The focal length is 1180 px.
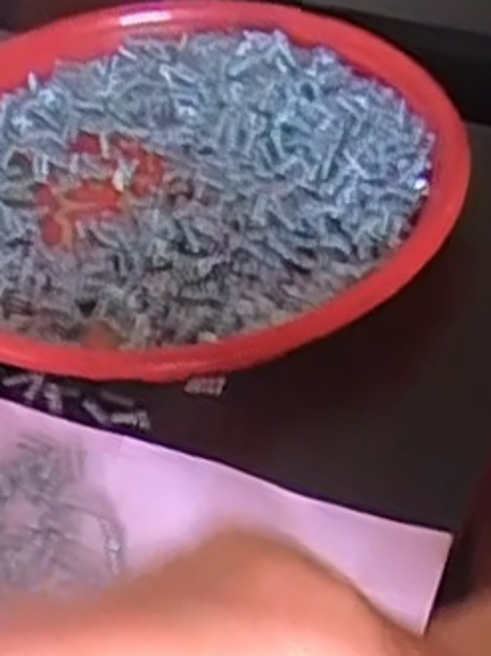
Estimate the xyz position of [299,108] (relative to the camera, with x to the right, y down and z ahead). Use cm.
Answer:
(2.2, -9.1, 49.5)

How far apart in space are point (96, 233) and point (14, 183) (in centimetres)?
5.5

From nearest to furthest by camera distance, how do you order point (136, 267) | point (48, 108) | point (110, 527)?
point (110, 527), point (136, 267), point (48, 108)

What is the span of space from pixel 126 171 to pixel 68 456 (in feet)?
0.521

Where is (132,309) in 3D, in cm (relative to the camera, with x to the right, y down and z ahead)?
(-4.3, -0.7, 44.1)

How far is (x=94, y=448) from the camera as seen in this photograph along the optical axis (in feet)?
1.315

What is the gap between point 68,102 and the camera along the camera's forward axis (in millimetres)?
542

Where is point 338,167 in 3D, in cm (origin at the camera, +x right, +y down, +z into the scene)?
(3.7, -6.4, 47.8)

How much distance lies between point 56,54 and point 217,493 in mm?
268

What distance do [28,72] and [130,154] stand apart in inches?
2.78

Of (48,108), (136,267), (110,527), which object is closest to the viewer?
(110,527)

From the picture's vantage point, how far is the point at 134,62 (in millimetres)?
556

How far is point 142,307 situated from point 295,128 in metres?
0.108

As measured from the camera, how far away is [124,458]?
0.396m

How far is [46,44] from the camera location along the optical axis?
0.560 metres

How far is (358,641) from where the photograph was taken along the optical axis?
195 millimetres

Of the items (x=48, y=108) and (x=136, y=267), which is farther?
(x=48, y=108)

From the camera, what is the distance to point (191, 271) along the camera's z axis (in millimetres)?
452

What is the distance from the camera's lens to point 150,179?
0.506m

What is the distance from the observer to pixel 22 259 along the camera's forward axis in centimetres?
46.6

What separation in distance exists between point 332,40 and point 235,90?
2.57 inches
